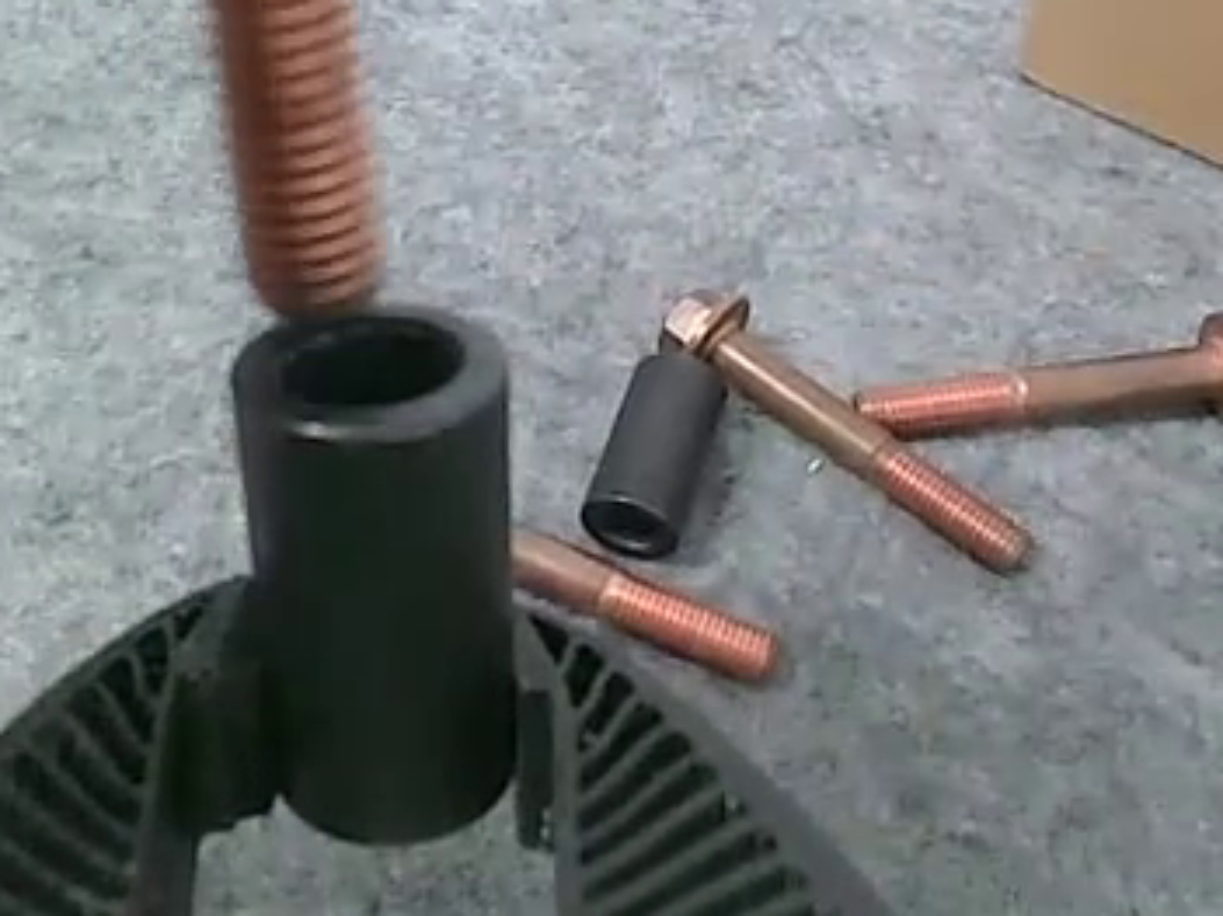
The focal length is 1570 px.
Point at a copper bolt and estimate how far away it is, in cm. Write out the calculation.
Position in the image: (810, 409)
Endpoints: (680, 301), (1027, 557)
Size in the image = √((1027 − 680)² + (557 − 301)²) = 431 px
Actual size ≈ 7.5 cm
Distance = focal length × actual size ÷ size in the image = 1570 × 7.5 ÷ 431 = 27.3 cm
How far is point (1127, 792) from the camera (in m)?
0.246
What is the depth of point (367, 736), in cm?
12.0
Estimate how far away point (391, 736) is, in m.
0.120
